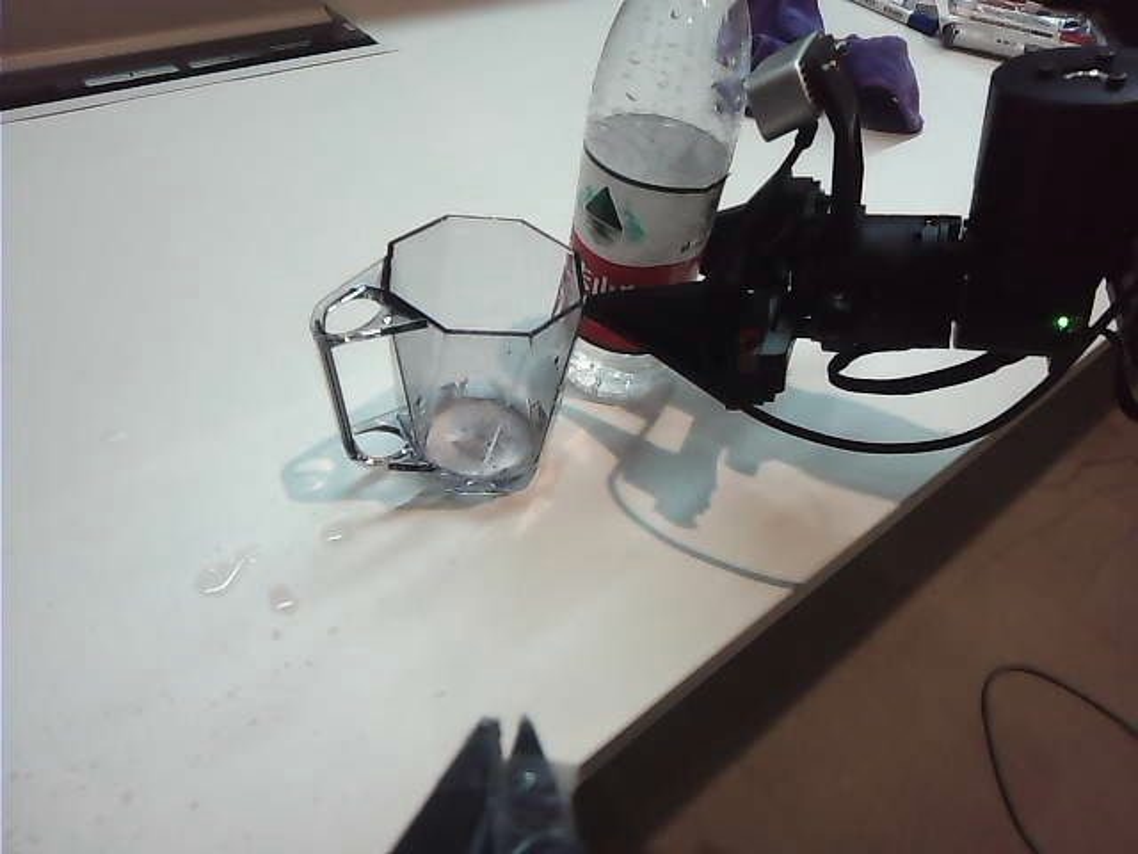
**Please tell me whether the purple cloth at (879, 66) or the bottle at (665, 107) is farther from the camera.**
purple cloth

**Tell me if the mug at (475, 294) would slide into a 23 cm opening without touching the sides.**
yes

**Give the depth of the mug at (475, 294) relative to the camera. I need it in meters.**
0.352

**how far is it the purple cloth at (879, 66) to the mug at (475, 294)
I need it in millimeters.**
488

